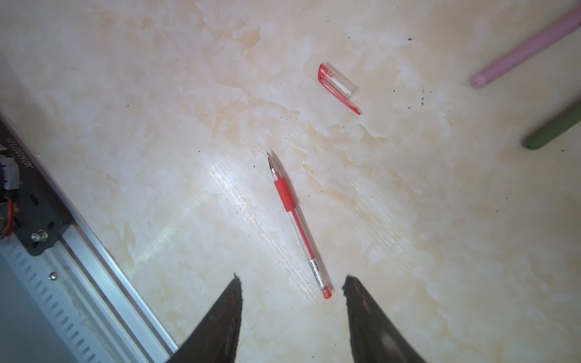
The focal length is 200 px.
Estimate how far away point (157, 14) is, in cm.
20.4
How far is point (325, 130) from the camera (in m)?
0.185
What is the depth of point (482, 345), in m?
0.177
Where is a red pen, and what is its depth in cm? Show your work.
Pixel: (281, 184)
Opposite edges: (268, 153), (329, 298)
Apparent span = √((329 - 268)² + (298 - 153)²) = 157 px
Physical span ≈ 13.9 cm
Distance from the camera = focal length · physical span / apparent span = 200 · 13.9 / 157 = 17.7 cm
